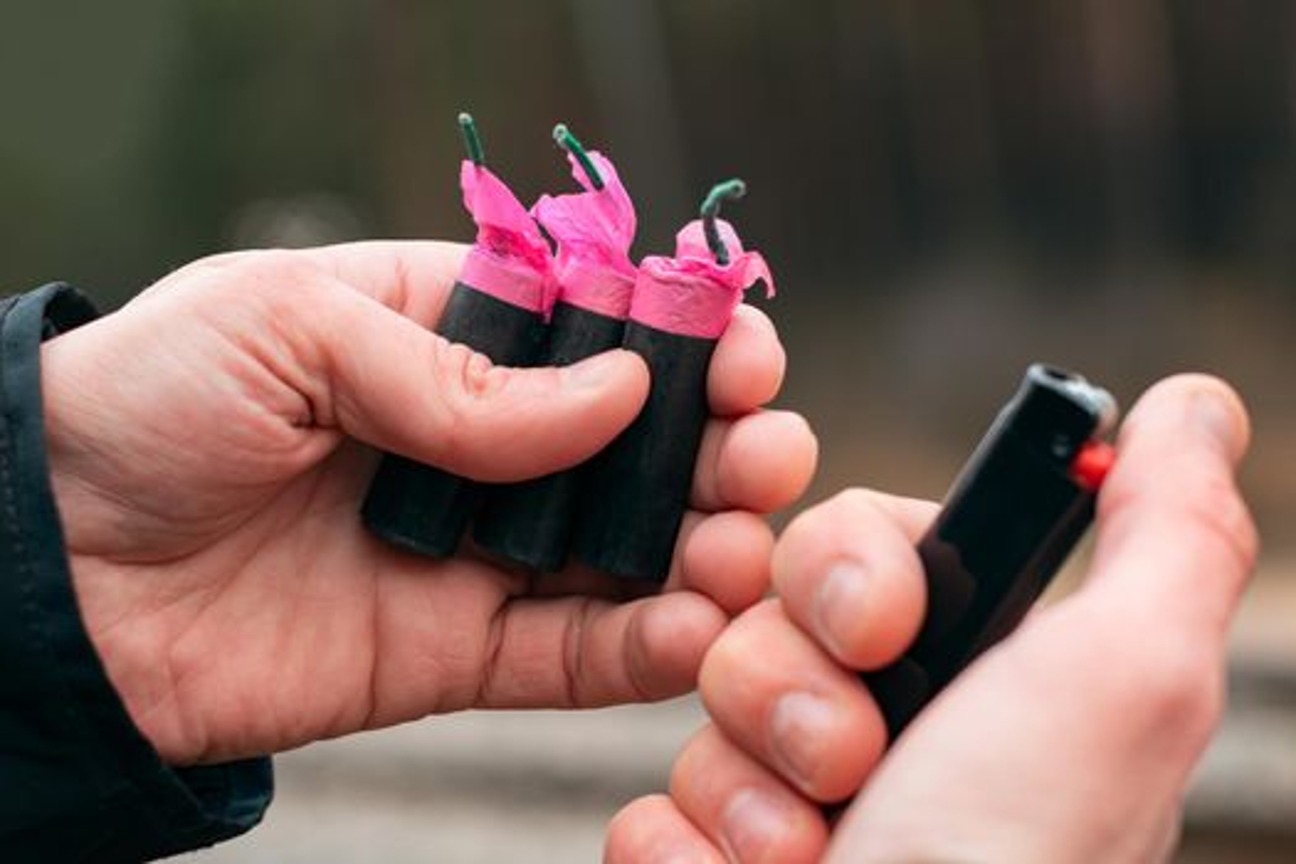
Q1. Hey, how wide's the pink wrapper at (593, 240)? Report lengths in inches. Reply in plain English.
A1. 0.5 inches wide.

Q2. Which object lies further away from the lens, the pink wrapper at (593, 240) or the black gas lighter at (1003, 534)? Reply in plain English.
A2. Probably the pink wrapper.

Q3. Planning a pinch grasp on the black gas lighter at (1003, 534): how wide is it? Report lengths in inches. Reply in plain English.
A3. Something like 0.8 inches.

